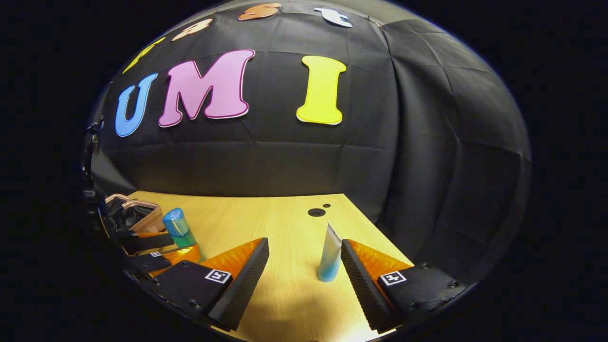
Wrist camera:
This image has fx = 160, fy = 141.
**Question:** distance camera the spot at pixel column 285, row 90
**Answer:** 411 mm

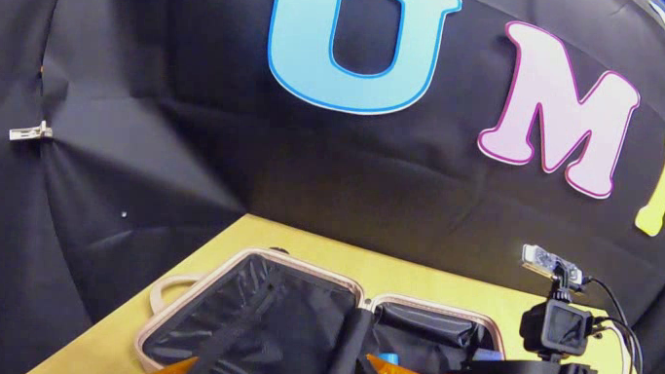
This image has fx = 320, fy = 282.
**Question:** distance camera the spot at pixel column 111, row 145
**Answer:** 541 mm

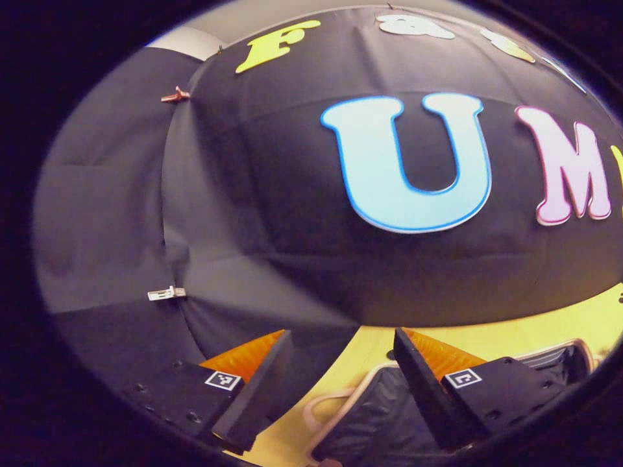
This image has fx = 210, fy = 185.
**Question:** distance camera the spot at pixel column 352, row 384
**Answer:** 298 mm

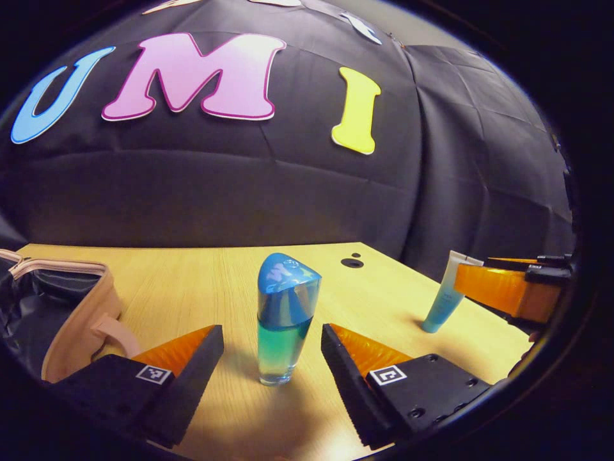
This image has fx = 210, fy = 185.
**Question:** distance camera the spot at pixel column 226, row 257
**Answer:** 397 mm

